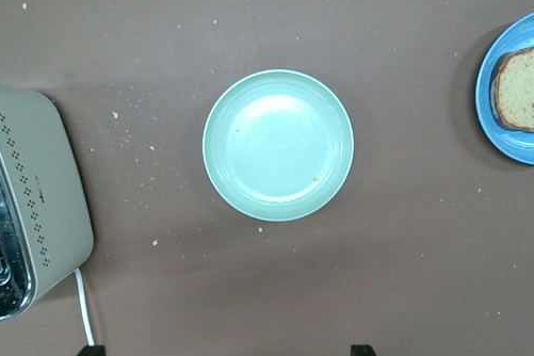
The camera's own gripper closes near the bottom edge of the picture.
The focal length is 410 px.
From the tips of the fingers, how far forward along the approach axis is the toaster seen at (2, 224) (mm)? 238 mm
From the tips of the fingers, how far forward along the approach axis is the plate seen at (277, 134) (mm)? 405 mm
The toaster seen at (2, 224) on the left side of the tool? yes
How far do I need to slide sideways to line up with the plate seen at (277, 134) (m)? right: 0.039 m
